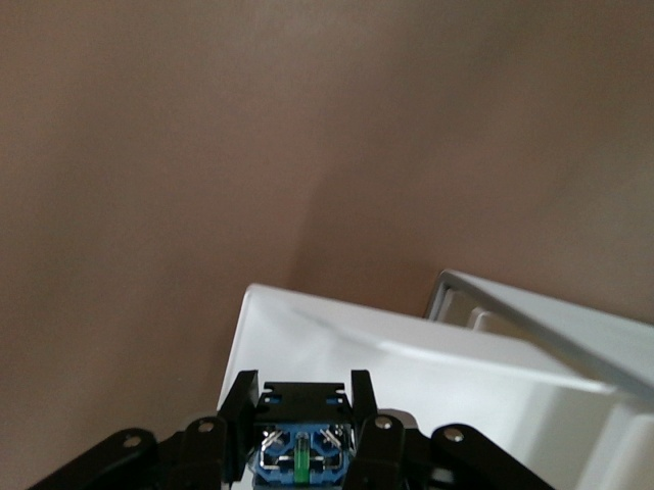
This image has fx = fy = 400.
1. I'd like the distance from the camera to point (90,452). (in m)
Depth: 0.103 m.
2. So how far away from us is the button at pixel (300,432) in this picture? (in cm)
The button at pixel (300,432) sits about 13.7 cm away.
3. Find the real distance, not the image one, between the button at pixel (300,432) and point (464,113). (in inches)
Roughly 13.2 in in a straight line.
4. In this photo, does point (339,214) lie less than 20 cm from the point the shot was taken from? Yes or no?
No.
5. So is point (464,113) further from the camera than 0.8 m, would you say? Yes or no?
No.
